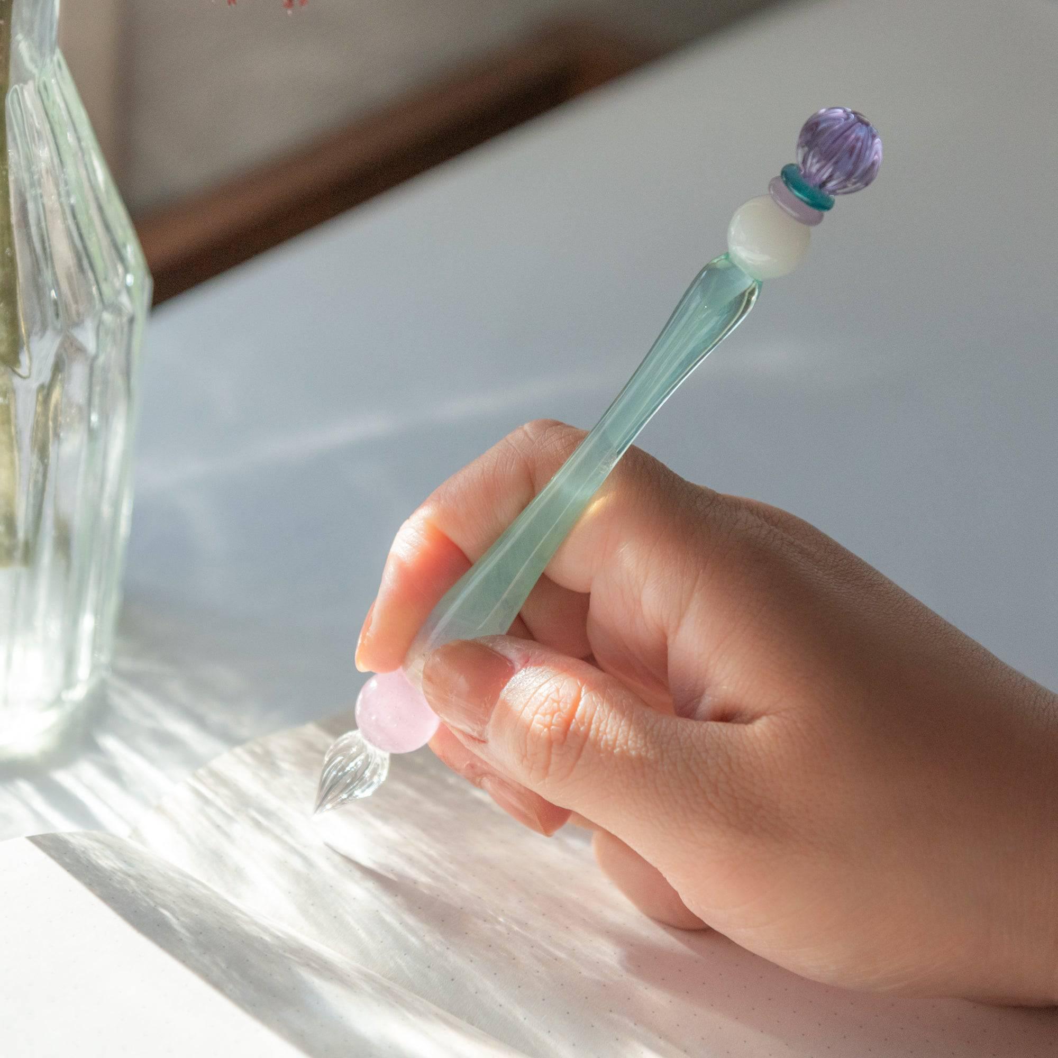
- Guess how far the cream white glass bead at (766, 239) is from the lens. In centimetres, please. A rough figure will do. Write numbers in words.
- thirty-two centimetres
- distance from camera to the swirled purple bead at (839, 150), in centimetres? A rough figure will do. Write numbers in words.
- thirty-two centimetres
- Is the pink glass bead at (394, 714) more than 3 centimetres in width? True or false?
- false
